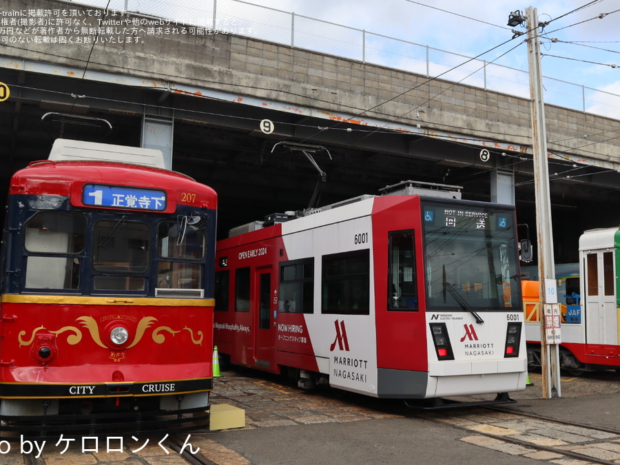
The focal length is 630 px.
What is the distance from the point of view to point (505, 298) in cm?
876

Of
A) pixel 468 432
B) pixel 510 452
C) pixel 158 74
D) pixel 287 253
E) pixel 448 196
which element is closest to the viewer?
pixel 510 452

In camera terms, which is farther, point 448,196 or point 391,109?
point 391,109

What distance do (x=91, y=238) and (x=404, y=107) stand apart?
1076 centimetres

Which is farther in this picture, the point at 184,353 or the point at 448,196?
the point at 448,196

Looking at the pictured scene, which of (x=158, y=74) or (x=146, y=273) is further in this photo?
(x=158, y=74)

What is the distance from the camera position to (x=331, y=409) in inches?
364

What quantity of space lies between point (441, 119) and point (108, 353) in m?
12.0

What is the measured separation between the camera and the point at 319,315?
10071 mm

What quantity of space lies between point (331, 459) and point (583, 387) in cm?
779

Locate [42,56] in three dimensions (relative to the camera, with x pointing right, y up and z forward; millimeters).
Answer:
(-5131, 3376, 12495)

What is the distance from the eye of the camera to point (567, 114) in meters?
18.6

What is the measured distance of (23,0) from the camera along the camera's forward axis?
12630 millimetres

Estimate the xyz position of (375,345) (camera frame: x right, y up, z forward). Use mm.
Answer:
(908, -1558, 8688)

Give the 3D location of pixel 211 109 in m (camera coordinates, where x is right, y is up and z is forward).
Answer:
(-2.25, 2.80, 14.59)

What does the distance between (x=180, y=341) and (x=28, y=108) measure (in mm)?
9568

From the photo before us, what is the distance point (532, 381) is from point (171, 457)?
9160 mm

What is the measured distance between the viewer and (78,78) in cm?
1276

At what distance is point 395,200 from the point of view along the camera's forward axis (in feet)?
28.4

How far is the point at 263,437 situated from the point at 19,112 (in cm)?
1040

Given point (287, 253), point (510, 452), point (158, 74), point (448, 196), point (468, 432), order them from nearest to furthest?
1. point (510, 452)
2. point (468, 432)
3. point (448, 196)
4. point (287, 253)
5. point (158, 74)

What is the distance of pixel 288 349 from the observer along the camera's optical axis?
435 inches

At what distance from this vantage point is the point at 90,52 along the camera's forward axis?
12.7 m
